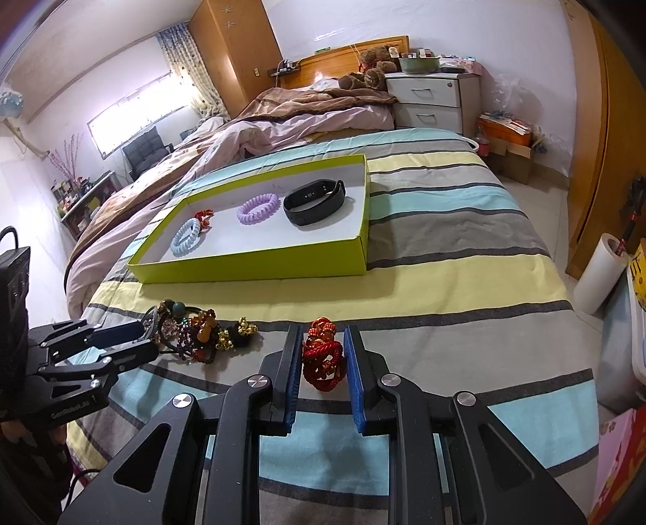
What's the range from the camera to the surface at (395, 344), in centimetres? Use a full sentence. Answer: The distance between the lens and the surface at (395, 344) is 13.4 cm.
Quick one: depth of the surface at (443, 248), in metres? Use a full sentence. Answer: Relative to the camera, the surface at (443, 248) sits at a depth of 0.170 m.
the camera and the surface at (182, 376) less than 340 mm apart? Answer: Yes.
